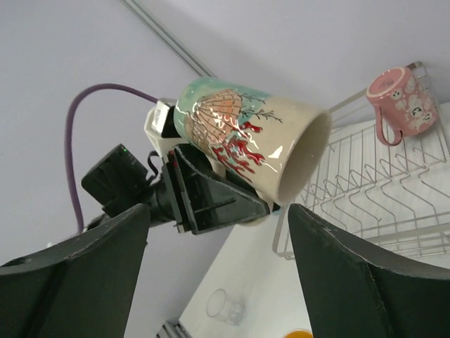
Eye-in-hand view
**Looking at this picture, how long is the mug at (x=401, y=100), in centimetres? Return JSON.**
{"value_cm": 14.0}

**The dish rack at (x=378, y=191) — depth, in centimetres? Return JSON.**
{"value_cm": 55.7}

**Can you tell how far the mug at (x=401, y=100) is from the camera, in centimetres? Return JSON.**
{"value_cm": 51.1}

